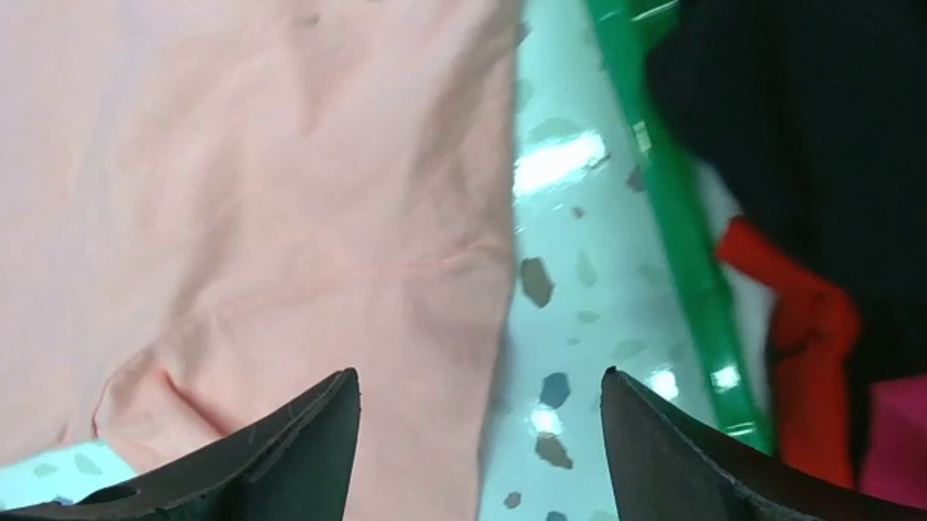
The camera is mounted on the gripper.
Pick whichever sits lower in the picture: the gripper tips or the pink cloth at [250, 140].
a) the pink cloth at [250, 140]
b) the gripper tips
b) the gripper tips
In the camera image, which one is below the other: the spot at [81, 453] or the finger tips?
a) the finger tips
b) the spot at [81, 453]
b) the spot at [81, 453]
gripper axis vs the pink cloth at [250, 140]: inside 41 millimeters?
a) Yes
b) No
b) No
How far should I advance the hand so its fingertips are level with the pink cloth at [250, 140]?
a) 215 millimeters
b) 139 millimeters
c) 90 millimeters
b) 139 millimeters
